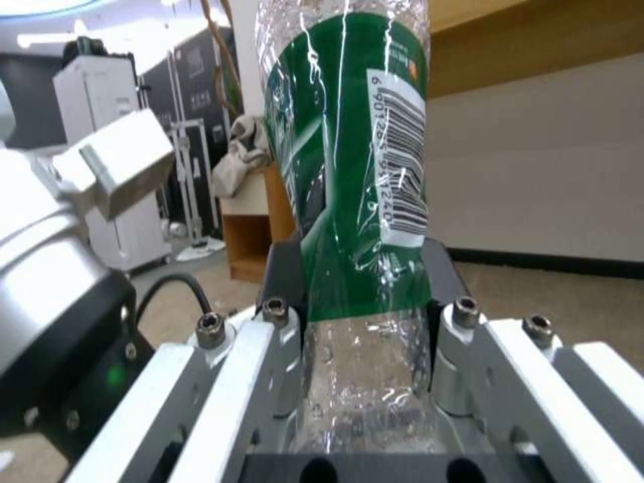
<question>What distance is the surface at 457,117 from the camera at? Round it.</question>
<answer>The z-distance from the camera to the surface at 457,117 is 146 cm.</answer>
<question>In this image, is the surface at 612,335 over 60 cm away from the camera? Reply YES or NO.</question>
<answer>YES</answer>
<question>As seen in the photo, which lies farther from the camera: the surface at 583,109 or the surface at 489,190?</question>
<answer>Comparing how far the surface at 583,109 and the surface at 489,190 are from the camera, the farther is the surface at 489,190.</answer>
<question>Under 260 cm from the camera, the surface at 514,36? Reply YES or NO.</question>
<answer>YES</answer>
<question>the surface at 439,20 further than 60 cm from cam
Reply YES or NO.</question>
<answer>YES</answer>
<question>How far does the surface at 591,113 lie from the point of view of this shot? Round it.</question>
<answer>The estimated depth of the surface at 591,113 from the camera is 117 cm.</answer>
